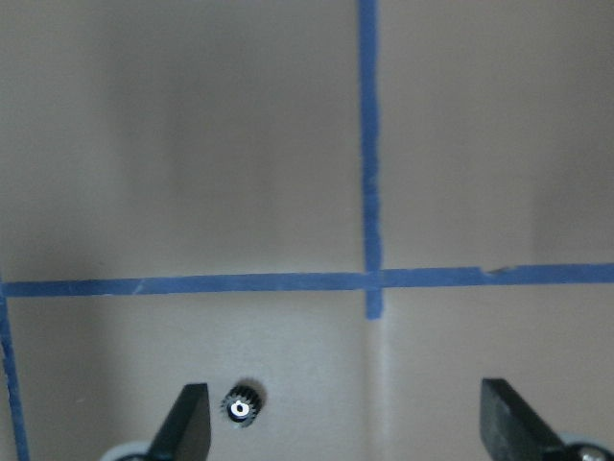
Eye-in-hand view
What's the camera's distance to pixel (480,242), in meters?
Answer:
The camera is 0.227 m from pixel (480,242).
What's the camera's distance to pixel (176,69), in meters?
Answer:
The camera is 0.245 m from pixel (176,69).
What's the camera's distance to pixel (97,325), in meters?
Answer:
The camera is 0.276 m from pixel (97,325).
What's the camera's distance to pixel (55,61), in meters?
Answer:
The camera is 0.258 m from pixel (55,61).
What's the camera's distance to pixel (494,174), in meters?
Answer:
The camera is 0.222 m from pixel (494,174).
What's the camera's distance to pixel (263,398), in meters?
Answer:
The camera is 0.262 m from pixel (263,398).
